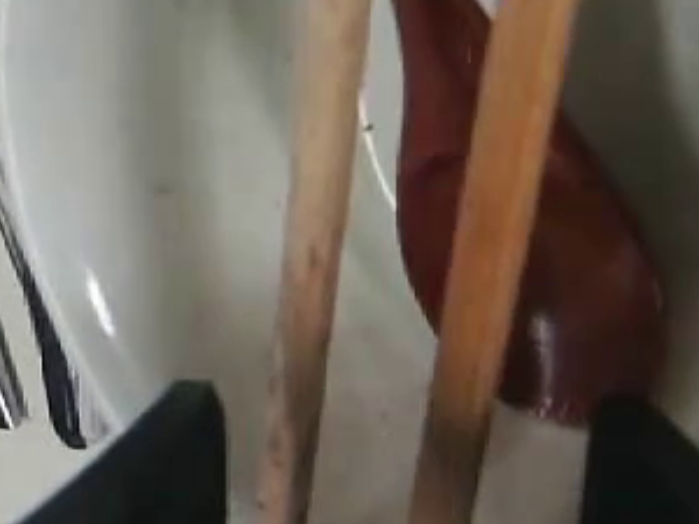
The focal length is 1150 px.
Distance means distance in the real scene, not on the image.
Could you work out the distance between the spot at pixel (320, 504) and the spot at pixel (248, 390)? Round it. 2 cm
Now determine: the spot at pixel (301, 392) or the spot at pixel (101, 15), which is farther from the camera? the spot at pixel (101, 15)
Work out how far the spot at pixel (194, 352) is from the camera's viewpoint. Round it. 18 cm
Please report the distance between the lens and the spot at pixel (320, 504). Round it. 18 cm
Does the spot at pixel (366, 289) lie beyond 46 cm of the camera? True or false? false
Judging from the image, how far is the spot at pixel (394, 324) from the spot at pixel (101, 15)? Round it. 7 cm
